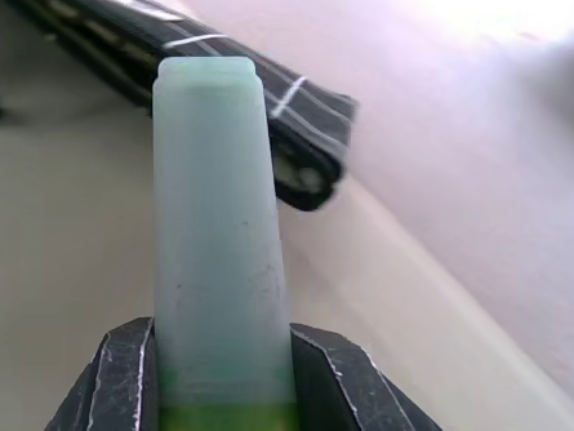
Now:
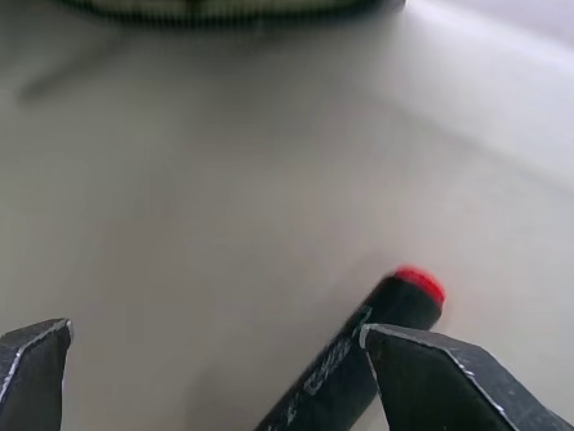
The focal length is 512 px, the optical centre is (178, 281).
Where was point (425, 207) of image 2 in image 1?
hidden
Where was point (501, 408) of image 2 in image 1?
on the gripper
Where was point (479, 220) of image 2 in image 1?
hidden
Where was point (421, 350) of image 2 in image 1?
on the gripper
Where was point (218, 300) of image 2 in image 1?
hidden
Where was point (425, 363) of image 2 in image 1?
on the gripper
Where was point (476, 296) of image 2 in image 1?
out of view
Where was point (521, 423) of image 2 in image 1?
on the gripper
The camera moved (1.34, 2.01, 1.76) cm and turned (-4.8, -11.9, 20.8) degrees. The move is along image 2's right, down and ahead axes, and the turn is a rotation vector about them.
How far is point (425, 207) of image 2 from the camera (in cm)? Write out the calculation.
Match in image 1: hidden, so can't triangulate
Depth ≈ 15.8 cm
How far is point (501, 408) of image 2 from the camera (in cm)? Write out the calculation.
Match in image 1: it moves with the camera, so can't triangulate
Depth ≈ 6.5 cm
